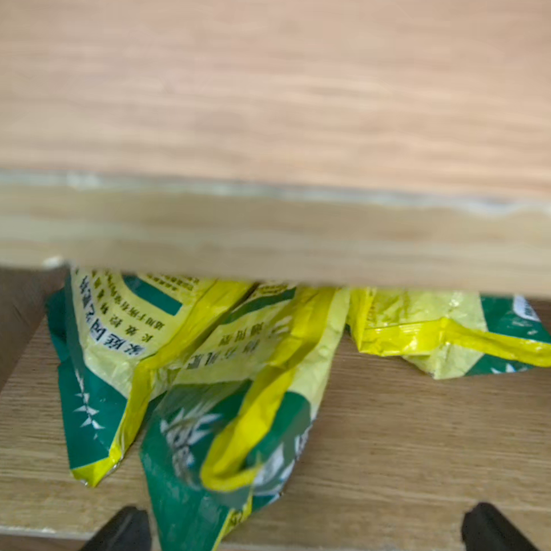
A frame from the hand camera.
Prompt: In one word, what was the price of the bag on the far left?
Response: Unknown

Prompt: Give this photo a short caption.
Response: Printed bags on a wooden shelf

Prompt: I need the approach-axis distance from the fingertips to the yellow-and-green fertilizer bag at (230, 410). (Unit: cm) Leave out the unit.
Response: 1.2

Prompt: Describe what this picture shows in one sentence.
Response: Several crumpled green and yellow plastic bags with Chinese writing lie on a wooden shelf, partly hidden by a blurry wooden board above them, with two dark gripper tips at the bottom edge.

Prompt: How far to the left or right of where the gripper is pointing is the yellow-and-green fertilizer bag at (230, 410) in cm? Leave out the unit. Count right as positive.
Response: -1.8

